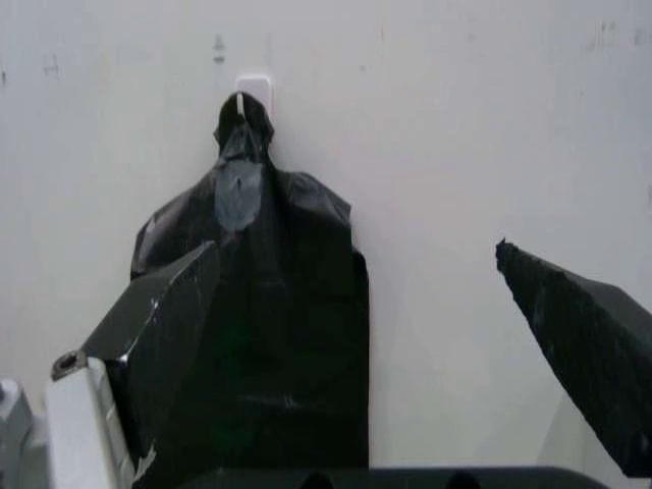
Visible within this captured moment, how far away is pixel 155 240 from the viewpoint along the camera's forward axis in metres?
0.418

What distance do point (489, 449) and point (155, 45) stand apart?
568 millimetres

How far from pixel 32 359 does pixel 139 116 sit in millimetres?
338

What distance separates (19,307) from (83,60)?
0.306 metres

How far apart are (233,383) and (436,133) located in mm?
323

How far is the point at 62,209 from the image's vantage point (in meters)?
0.495

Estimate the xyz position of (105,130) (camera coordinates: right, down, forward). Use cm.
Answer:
(-31.5, -12.5, 47.5)

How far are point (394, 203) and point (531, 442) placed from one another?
24.4 centimetres

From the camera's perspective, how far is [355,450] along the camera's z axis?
0.380 meters

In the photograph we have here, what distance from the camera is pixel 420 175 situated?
1.245 ft

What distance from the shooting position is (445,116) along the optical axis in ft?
1.223

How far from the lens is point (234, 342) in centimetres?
39.7

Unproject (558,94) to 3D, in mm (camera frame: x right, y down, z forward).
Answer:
(249, -121, 348)

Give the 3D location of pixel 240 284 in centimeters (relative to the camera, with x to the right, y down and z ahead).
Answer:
(-9.7, 3.4, 39.1)

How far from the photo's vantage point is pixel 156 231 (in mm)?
421

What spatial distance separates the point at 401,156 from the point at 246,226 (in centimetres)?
19.0

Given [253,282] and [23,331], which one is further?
[23,331]

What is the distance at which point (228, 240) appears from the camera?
1.270 feet

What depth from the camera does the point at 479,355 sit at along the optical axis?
1.202ft

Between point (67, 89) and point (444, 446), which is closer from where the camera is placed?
point (444, 446)

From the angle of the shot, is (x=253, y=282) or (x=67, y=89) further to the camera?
(x=67, y=89)
